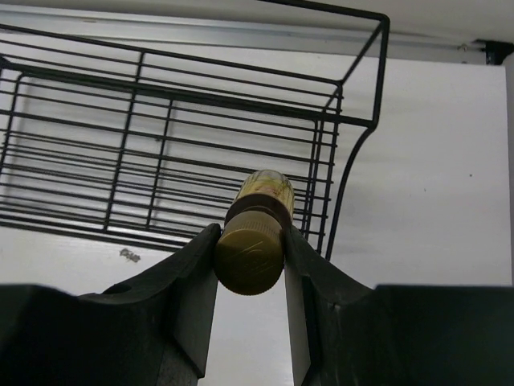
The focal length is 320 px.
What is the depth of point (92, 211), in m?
0.437
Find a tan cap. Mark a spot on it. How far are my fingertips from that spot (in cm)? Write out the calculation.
Where the fingertips would meet: pixel (251, 231), depth ≈ 14.9 cm
Tan cap: pixel (249, 255), depth ≈ 12.7 cm
Ahead = object depth - fingertip depth = 12.7 - 14.9 = -2.2 cm
Right of the fingertips ≈ 0.0 cm
Down from the fingertips ≈ 0.7 cm
Straight-line distance = sqrt(ahead^2 + right^2 + down^2) = sqrt((-2.2)^2 + 0.0^2 + 0.7^2) = 2.3 cm
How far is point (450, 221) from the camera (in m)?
0.463
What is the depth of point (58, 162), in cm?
44.2
